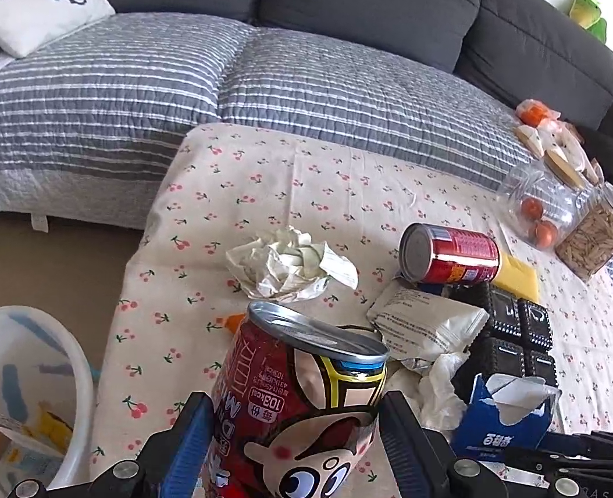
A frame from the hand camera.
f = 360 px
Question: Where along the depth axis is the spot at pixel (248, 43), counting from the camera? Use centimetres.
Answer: About 69.4 centimetres.

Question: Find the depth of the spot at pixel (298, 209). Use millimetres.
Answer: 364 millimetres or so.

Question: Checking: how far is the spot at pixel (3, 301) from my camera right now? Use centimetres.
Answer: Somewhere near 50.9 centimetres.

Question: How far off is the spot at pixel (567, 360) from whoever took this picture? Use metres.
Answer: About 0.319 metres from the camera.

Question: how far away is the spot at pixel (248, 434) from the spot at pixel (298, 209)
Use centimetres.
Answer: I get 28.7 centimetres.

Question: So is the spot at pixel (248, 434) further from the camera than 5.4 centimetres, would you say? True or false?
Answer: True.

